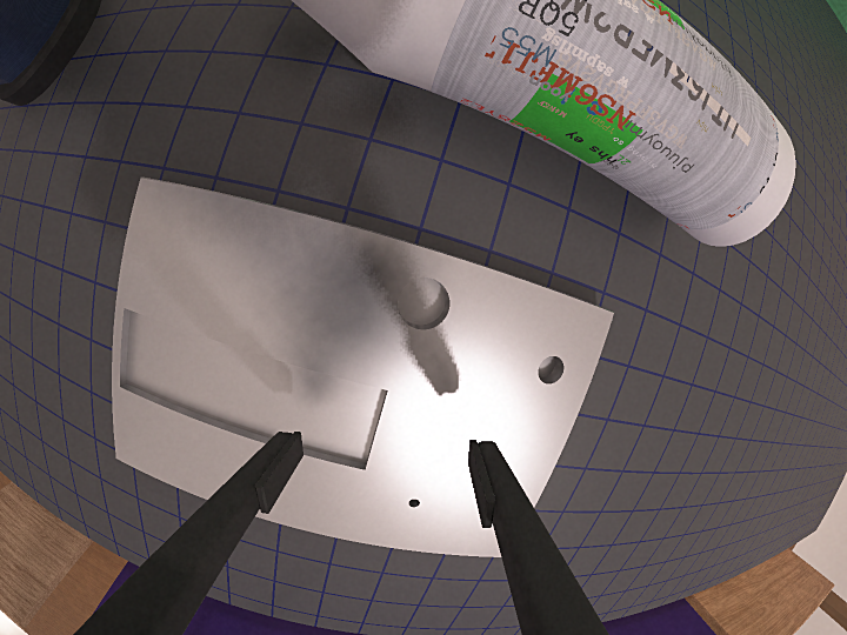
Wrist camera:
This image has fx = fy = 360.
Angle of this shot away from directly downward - 11°
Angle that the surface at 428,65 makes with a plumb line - 8°
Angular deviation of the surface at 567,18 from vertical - 58°
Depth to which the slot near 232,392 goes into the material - 0.5 centimetres
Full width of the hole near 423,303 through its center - 1.7 centimetres
